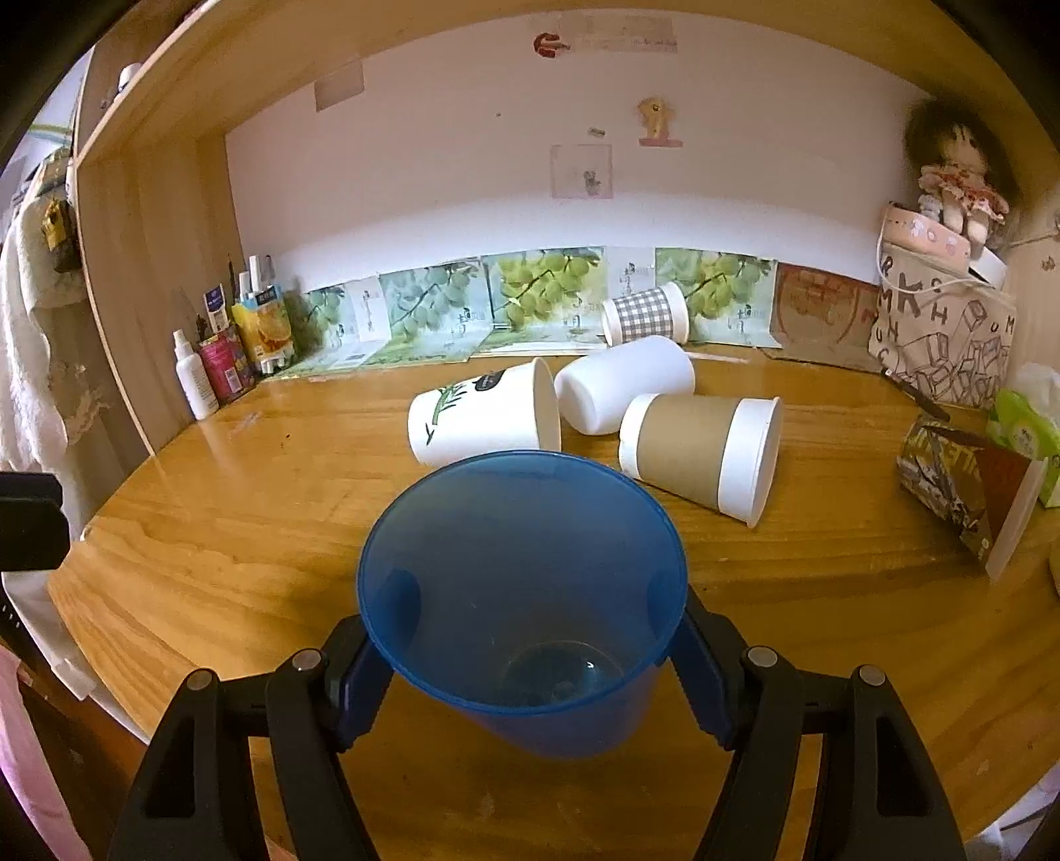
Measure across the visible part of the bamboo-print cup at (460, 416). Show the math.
Physical size ≈ 9.3 cm
Opposite edges: (408, 424), (556, 403)
Size in the image = √((556 - 408)² + (424 - 403)²) = 149 px
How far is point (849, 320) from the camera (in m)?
0.402
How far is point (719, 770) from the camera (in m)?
0.111
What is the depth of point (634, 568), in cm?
10.9
